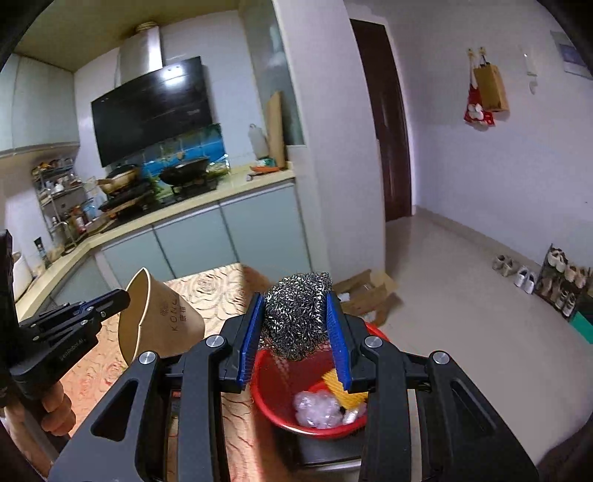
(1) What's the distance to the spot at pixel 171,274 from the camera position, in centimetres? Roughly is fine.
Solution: 109
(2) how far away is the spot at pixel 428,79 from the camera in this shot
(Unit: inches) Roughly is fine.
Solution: 51
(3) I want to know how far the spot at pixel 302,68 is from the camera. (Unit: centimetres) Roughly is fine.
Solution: 66
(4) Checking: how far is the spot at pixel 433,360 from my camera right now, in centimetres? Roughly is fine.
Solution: 6
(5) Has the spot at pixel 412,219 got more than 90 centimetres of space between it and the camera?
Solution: Yes.
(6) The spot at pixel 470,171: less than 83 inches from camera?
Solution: Yes.
